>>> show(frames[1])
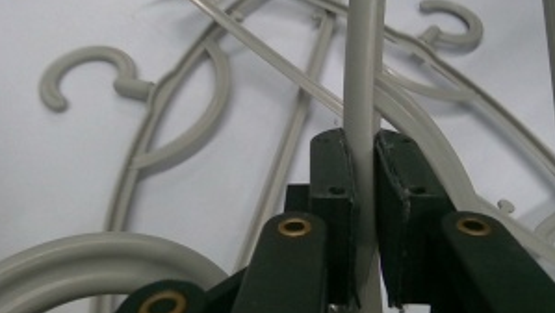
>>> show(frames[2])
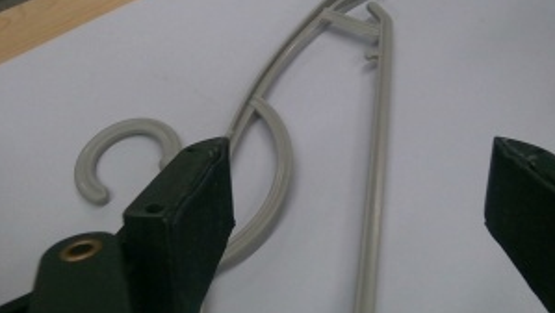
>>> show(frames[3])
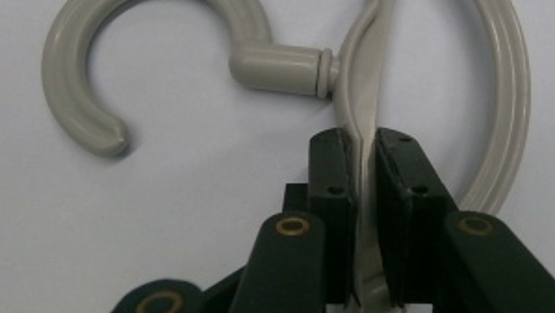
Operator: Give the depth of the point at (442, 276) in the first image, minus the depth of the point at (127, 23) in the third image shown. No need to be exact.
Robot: -54 mm
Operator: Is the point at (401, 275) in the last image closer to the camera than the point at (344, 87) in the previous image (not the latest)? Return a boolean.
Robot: true
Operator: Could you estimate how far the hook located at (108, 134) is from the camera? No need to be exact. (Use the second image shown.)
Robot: 271 mm
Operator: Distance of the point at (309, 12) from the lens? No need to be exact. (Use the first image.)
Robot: 346 mm
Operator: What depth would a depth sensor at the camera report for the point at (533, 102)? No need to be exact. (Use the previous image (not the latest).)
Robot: 274 mm
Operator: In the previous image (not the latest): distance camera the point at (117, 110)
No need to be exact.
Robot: 286 mm
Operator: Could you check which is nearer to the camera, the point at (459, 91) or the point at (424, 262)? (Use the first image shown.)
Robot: the point at (424, 262)
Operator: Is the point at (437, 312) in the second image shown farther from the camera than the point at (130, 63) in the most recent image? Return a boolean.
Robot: true
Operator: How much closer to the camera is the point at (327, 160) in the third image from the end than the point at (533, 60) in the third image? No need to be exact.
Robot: 23 mm
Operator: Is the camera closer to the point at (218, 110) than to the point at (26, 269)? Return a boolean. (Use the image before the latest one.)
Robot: false
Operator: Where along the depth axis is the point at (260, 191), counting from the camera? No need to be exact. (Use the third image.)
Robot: 109 mm
